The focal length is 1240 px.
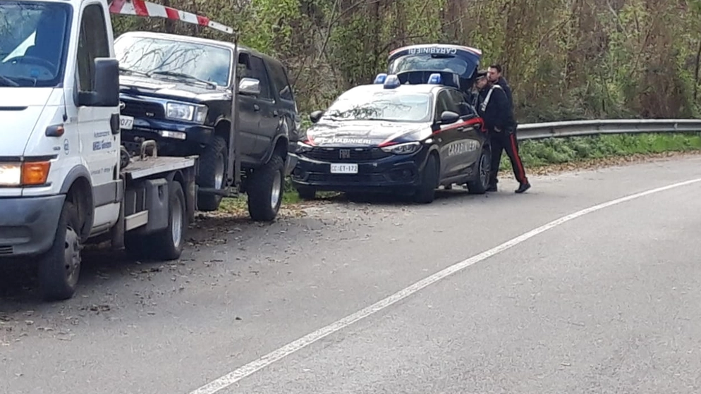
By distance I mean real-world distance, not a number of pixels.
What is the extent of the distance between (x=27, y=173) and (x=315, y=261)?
12.5ft

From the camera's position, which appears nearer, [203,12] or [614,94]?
[203,12]

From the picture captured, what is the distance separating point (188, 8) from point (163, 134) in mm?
7274

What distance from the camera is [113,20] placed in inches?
688

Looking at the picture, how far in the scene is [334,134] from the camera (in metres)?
17.3

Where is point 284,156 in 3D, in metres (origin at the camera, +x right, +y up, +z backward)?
(-0.81, 0.49, -15.19)

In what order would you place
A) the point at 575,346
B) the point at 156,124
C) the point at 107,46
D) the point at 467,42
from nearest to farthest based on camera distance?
the point at 575,346 < the point at 107,46 < the point at 156,124 < the point at 467,42

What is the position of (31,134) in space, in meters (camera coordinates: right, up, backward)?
(-2.19, 0.43, -8.49)

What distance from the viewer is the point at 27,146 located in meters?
8.44

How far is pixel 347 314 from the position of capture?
9.10 metres

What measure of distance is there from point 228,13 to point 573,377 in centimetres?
1332

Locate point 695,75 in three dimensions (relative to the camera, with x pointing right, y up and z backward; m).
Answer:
(10.93, 3.85, -39.38)

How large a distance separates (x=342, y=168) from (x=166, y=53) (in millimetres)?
4257

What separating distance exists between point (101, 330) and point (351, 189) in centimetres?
901

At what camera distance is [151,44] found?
13.3 m

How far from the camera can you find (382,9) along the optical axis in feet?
86.9

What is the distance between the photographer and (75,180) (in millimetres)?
9103

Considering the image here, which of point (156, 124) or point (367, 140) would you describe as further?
point (367, 140)

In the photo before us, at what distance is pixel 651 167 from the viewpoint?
87.2 feet

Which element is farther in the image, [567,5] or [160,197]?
[567,5]

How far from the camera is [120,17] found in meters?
16.9

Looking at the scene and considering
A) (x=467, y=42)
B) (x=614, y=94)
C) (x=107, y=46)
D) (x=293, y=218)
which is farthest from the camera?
(x=614, y=94)

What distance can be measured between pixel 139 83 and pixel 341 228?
10.2 feet
